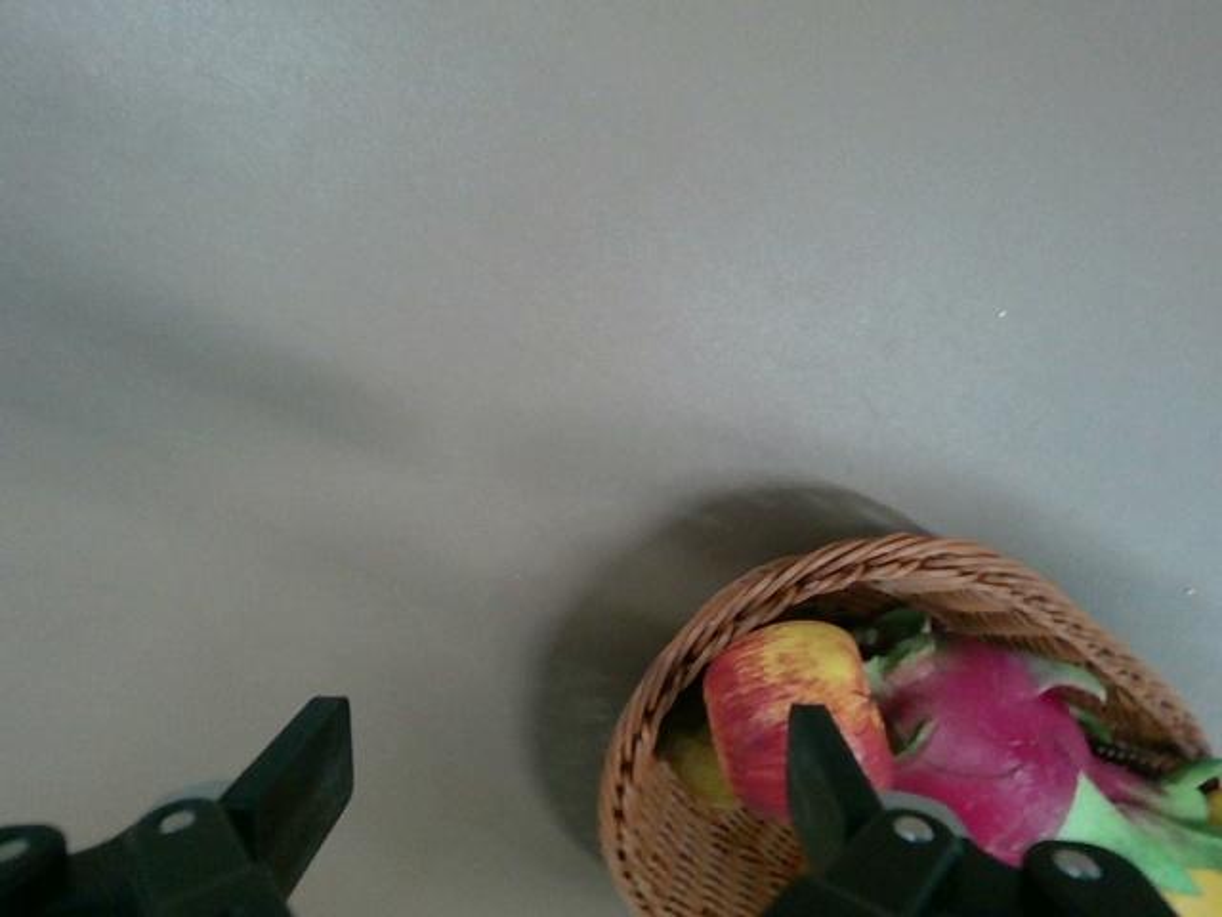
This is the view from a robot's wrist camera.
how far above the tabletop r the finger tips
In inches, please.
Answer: About 7.3 inches.
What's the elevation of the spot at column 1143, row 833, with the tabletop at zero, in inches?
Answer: About 3.9 inches.
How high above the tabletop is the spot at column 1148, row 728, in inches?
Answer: About 2.5 inches.
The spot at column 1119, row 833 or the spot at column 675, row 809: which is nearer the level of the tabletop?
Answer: The spot at column 675, row 809.
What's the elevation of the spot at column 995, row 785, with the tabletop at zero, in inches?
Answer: About 4.1 inches.
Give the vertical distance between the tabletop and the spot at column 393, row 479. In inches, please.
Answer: About 0.0 inches.
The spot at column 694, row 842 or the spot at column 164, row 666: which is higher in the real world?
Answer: The spot at column 694, row 842.
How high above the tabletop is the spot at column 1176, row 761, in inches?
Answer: About 2.8 inches.
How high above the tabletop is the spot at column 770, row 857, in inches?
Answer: About 0.6 inches.
